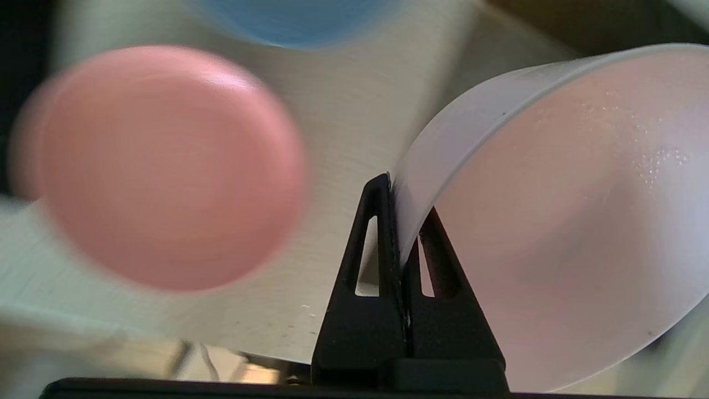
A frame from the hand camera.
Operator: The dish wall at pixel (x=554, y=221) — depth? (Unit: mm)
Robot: 174
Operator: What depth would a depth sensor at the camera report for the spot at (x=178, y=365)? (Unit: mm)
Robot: 384
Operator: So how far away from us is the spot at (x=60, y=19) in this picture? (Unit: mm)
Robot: 263
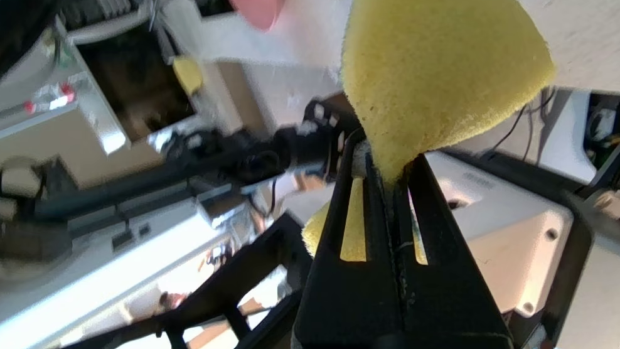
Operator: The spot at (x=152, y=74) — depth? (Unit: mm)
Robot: 1404
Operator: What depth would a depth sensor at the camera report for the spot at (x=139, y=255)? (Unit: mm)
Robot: 3348
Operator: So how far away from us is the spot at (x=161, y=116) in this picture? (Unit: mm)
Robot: 1468
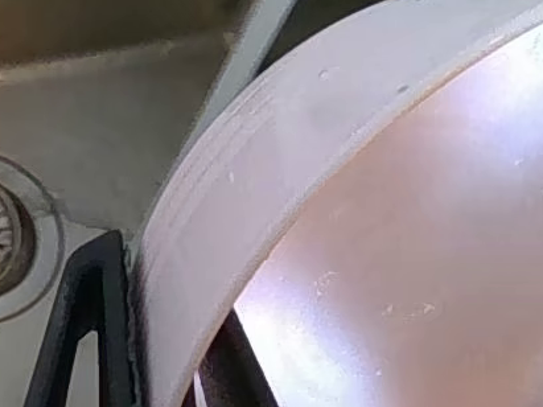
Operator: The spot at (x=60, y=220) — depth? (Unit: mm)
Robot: 542
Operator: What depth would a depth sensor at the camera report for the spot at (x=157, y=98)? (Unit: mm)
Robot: 607
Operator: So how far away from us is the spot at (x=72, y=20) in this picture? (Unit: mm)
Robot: 547
